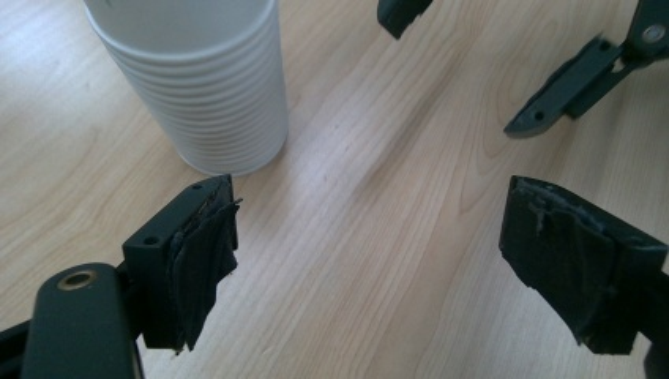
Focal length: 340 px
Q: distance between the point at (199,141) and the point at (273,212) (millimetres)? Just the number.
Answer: 57
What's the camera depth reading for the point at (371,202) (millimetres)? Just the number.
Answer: 205
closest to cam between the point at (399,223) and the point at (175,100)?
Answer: point at (175,100)
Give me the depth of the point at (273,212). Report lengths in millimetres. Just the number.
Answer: 199
